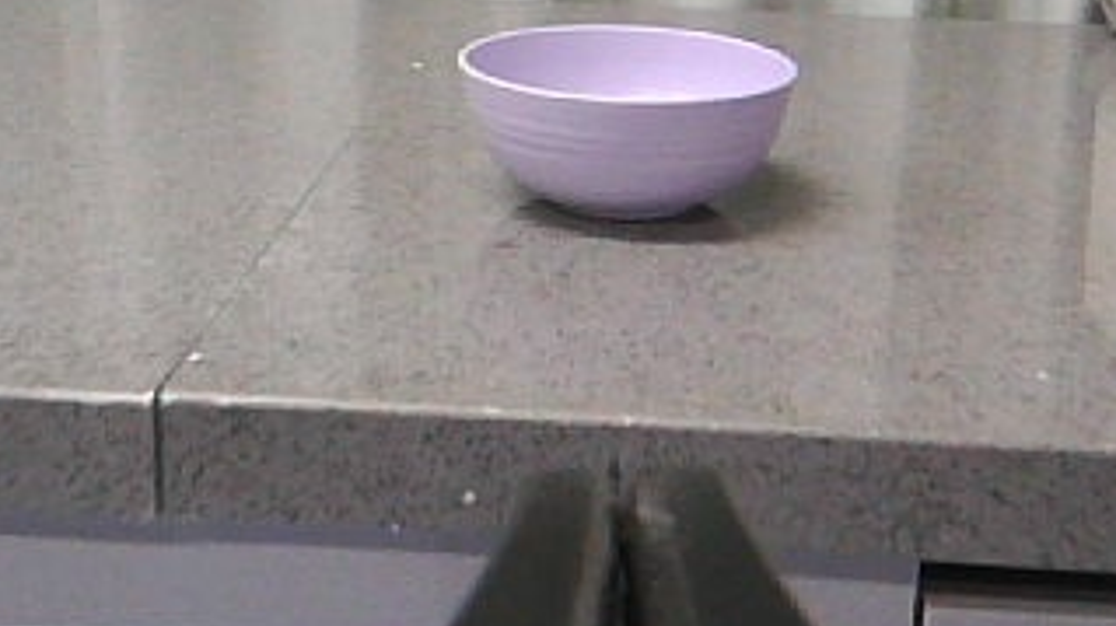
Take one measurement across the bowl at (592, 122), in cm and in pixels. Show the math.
Real size ≈ 11.4 cm
Edge pixels: (481, 122), (781, 122)
Size in pixels = 781 − 481 = 300 px
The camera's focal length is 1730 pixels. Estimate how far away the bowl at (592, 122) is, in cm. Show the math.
Distance = focal length × real size ÷ size in pixels = 1730 × 11.4 ÷ 300 = 65.7 cm
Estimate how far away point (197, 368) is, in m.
0.523
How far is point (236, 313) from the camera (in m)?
0.566
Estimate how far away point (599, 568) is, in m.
0.105
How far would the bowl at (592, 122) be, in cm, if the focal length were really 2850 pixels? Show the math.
Distance = focal length × real size ÷ size in pixels = 2850 × 11.4 ÷ 300 = 108.3 cm
